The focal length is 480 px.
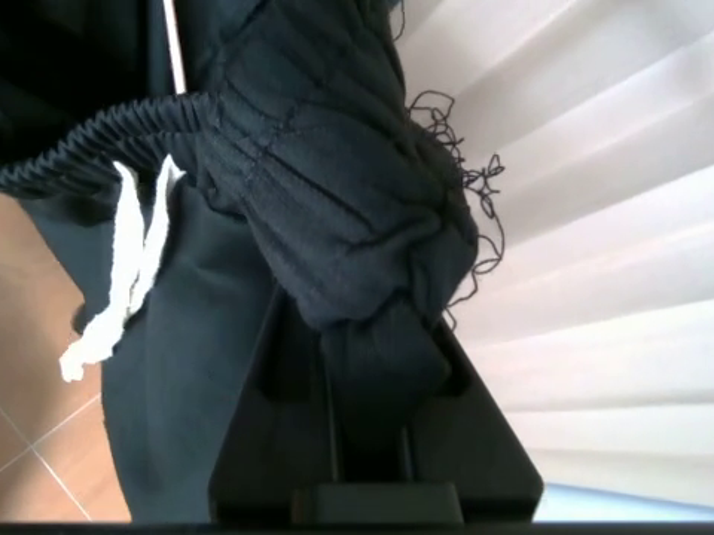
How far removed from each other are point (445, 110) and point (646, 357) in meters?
0.549

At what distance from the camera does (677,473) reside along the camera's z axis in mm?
971

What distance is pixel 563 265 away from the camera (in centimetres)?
89.0

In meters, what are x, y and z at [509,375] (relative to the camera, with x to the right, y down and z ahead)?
(0.339, 0.244, 1.125)

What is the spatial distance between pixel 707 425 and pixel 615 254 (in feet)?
1.143

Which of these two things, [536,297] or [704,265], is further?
[536,297]

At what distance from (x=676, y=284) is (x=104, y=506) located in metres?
1.113

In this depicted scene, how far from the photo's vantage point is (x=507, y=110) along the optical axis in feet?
2.670

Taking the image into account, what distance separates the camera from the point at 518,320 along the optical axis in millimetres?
1028

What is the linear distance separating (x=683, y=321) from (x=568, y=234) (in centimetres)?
21.1

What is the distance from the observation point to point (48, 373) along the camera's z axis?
3.073ft

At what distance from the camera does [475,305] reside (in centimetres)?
108.1

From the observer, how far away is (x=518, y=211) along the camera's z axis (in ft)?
2.985

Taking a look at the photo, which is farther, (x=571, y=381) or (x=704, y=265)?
(x=571, y=381)

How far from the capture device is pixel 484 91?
32.47 inches

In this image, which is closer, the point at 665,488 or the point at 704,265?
the point at 704,265

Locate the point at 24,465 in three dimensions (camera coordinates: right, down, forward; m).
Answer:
(-0.655, 0.393, 0.877)

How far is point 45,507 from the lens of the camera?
34.71 inches

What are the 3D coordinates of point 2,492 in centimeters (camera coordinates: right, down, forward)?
(-68.0, 43.4, 84.8)

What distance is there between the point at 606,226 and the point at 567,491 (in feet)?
2.324

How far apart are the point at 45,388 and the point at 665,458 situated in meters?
1.229
